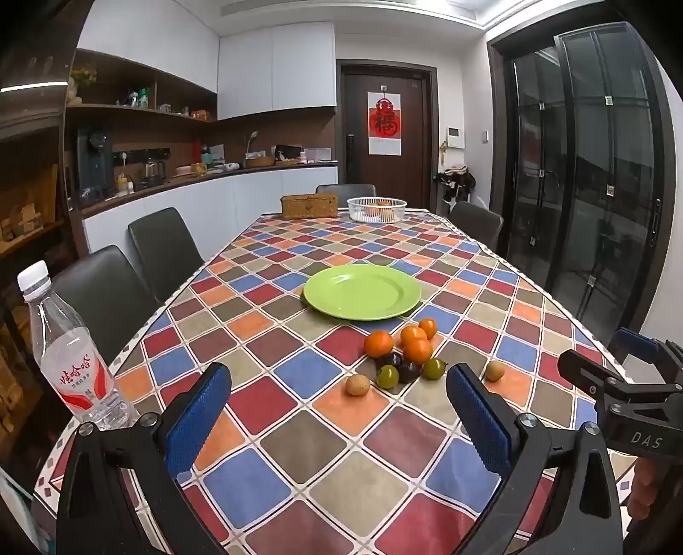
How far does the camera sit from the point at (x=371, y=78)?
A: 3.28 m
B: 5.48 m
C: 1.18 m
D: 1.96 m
D
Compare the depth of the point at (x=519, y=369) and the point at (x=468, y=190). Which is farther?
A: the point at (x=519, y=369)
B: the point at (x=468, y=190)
B
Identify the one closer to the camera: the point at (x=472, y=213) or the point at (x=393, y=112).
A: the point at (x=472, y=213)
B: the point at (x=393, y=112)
A
